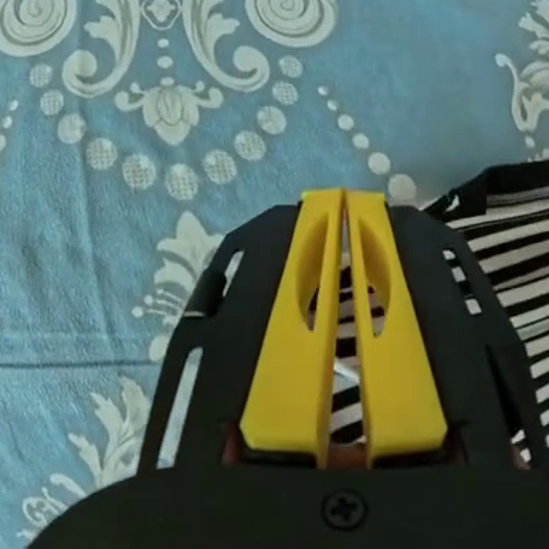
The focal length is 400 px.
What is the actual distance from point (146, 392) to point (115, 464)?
86 millimetres

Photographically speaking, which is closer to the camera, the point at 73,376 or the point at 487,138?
the point at 73,376

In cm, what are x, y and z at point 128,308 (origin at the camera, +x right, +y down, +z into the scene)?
(-14.5, 3.6, 38.7)

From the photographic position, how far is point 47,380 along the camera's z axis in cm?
36.5

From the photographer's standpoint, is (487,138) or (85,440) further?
(487,138)

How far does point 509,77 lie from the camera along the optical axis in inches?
19.44

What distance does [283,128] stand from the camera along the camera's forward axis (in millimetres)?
427

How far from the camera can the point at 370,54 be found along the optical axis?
1.477 ft

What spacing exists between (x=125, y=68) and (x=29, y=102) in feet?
0.387

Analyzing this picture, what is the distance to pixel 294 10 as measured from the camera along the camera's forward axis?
1.427ft

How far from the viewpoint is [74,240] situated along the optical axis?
0.380m

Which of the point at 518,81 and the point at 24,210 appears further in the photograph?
the point at 518,81

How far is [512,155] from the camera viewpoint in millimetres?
484

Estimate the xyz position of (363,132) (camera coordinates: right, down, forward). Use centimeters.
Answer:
(10.5, -16.8, 44.3)

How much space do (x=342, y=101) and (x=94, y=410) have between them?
0.438 m

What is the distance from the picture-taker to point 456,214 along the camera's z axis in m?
0.417

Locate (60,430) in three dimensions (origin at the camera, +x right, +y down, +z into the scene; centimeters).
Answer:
(-21.9, 16.2, 36.5)

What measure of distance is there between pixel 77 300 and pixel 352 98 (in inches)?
15.06

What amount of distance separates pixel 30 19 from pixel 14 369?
39.8 centimetres

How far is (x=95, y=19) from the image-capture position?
39.0 centimetres

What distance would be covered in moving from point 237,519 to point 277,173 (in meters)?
0.395
